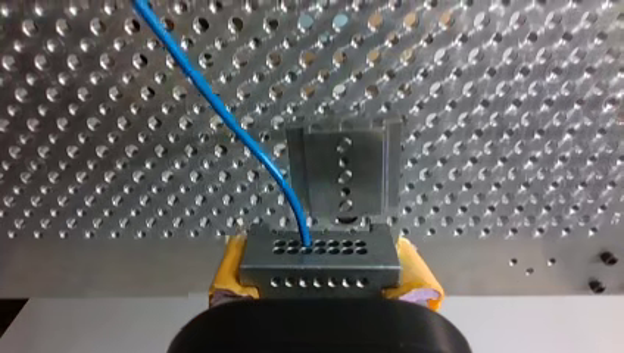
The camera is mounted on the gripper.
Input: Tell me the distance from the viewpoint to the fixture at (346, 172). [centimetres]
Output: Somewhere near 17.9 cm.
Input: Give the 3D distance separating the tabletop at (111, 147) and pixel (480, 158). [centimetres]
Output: It comes to 25.1 cm.
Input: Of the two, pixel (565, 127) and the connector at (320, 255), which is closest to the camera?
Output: The connector at (320, 255), by the look of it.
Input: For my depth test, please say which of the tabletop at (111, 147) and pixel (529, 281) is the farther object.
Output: Pixel (529, 281) is farther.
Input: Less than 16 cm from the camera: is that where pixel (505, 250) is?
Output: no
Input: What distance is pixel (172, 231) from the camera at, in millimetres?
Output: Around 341 mm.
